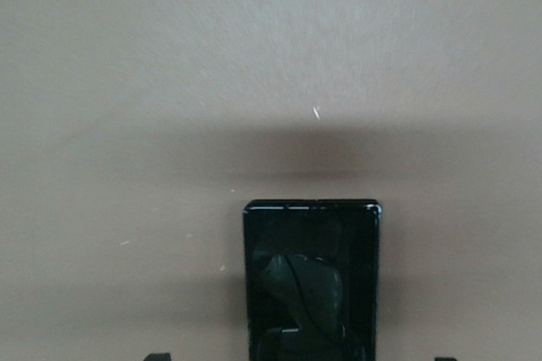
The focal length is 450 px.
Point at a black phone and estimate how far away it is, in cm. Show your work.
Position in the image: (312, 250)
Edge pixels: (249, 328), (375, 328)
Apparent span = 375 - 249 = 126 px
Actual span: about 6.8 cm
Depth = focal length * actual span / apparent span = 450 * 6.8 / 126 = 24.3 cm
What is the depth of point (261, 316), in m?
0.237
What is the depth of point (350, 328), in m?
0.241
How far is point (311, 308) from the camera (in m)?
0.237
